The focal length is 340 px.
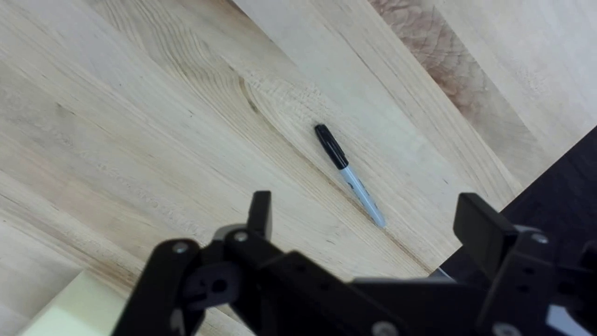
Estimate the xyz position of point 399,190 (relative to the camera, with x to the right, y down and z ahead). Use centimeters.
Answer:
(10.7, 2.3, 37.1)

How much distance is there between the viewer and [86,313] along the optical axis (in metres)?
0.323

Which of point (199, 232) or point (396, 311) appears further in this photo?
point (199, 232)

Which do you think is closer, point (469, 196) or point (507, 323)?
point (507, 323)

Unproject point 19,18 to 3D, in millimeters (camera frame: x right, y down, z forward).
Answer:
(-228, -122, 278)

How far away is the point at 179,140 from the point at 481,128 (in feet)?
1.006

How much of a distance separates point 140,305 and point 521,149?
1.335 ft

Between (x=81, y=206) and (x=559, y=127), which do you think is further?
(x=559, y=127)

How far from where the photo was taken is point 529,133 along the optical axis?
1.211ft

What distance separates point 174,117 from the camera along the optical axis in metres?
0.317

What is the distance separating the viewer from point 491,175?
38.0 centimetres

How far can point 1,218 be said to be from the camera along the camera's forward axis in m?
0.326

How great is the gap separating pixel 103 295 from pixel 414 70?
0.385 meters

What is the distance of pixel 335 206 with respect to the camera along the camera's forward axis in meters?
0.367

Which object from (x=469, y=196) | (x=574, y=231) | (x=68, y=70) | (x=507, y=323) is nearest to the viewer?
(x=507, y=323)

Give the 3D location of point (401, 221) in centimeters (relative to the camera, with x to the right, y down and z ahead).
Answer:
(11.2, 5.9, 38.3)

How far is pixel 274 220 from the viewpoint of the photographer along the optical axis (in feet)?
1.190

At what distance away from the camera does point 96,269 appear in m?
0.355

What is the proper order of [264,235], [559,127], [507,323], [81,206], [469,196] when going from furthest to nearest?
1. [559,127]
2. [81,206]
3. [469,196]
4. [264,235]
5. [507,323]

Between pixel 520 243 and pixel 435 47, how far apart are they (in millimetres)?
262

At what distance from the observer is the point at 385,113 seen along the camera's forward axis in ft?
1.121

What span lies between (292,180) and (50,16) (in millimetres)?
250

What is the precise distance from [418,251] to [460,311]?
0.333 metres
